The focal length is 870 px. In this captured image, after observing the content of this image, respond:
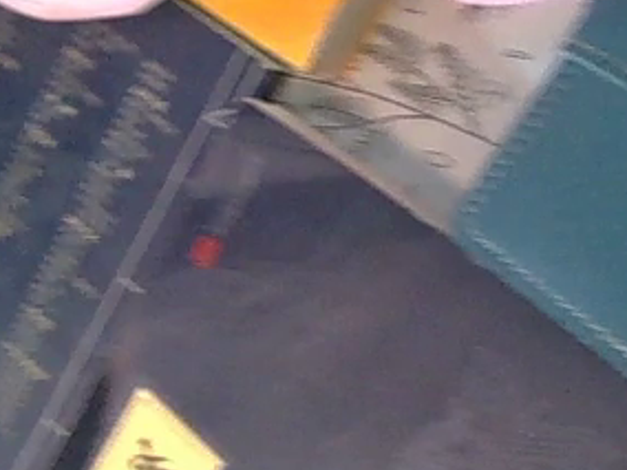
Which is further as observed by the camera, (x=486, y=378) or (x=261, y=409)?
(x=261, y=409)

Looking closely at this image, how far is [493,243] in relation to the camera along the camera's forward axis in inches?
6.80

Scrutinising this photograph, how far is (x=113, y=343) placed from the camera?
0.225 metres

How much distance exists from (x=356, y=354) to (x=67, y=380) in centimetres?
8.9

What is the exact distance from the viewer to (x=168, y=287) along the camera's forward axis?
0.217 meters

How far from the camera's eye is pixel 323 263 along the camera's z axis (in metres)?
0.195

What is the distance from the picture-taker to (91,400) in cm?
22.8

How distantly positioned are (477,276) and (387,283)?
20 millimetres

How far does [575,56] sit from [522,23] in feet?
0.085

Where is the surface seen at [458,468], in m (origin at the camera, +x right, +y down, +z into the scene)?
(0.030, 0.049, 0.178)

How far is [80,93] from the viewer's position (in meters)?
0.234

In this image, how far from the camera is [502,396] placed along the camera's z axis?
0.175 meters

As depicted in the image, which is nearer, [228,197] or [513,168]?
[513,168]

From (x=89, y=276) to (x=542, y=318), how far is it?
120 millimetres

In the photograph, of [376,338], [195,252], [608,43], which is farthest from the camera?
[195,252]

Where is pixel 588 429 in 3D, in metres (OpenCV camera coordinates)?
(0.053, 0.038, 0.166)

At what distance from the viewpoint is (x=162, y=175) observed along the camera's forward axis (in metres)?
0.219

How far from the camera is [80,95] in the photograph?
0.234 meters

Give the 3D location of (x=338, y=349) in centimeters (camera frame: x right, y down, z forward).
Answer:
(0.6, 2.6, 19.3)

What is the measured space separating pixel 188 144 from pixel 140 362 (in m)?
0.057

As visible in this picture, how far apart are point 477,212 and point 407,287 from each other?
0.023m

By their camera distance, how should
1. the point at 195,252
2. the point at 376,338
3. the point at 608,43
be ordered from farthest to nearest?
the point at 195,252, the point at 376,338, the point at 608,43
